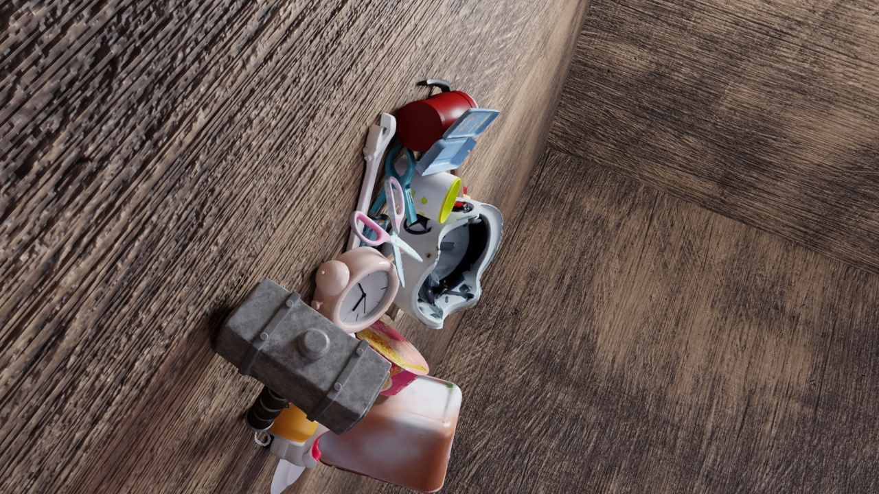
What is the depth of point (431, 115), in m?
0.98
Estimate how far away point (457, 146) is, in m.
0.99
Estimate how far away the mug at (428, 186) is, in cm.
105.7
